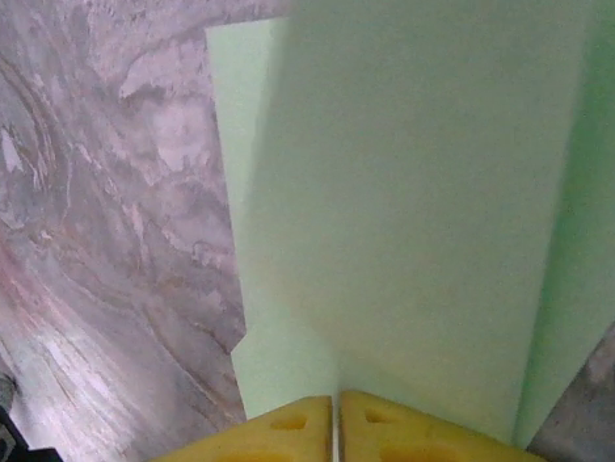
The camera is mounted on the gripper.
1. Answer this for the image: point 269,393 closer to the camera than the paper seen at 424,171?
No
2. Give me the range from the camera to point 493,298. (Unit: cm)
6.2cm
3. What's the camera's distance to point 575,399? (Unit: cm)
6.2cm
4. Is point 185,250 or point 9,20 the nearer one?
Point 185,250
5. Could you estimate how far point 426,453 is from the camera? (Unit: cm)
7.1cm
